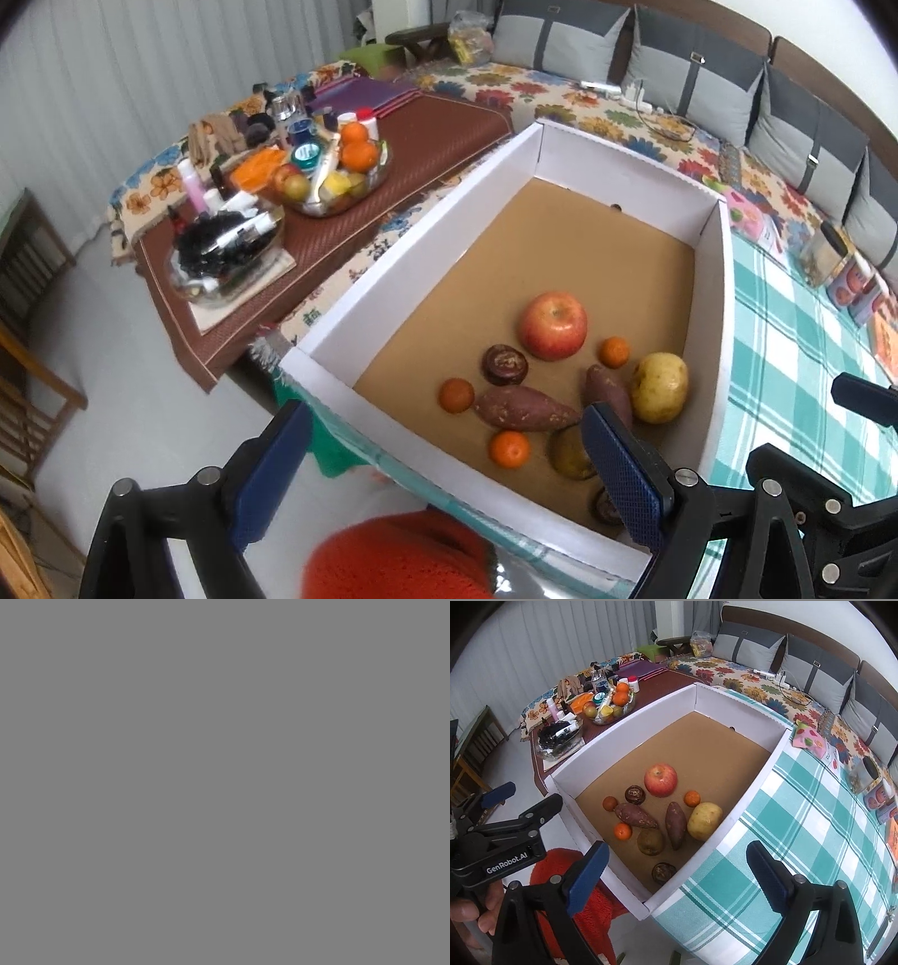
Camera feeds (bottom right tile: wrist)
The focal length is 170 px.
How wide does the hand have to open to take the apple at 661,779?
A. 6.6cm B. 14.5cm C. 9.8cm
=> A. 6.6cm
